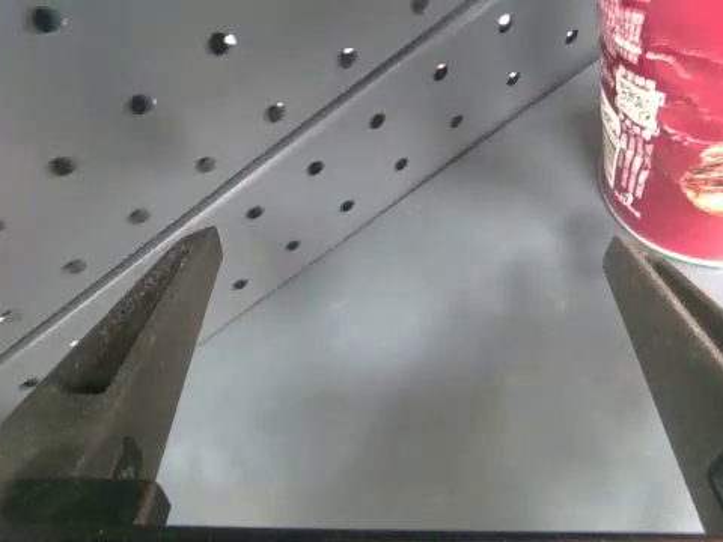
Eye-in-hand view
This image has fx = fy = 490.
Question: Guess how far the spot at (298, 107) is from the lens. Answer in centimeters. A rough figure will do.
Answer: 14

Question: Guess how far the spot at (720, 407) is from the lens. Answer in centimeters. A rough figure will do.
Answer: 8

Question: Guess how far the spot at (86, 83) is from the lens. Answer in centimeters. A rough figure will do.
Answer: 11

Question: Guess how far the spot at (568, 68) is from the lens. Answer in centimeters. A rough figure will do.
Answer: 18

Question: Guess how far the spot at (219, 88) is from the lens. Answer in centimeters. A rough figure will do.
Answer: 13

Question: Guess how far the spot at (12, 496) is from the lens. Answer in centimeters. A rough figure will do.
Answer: 6

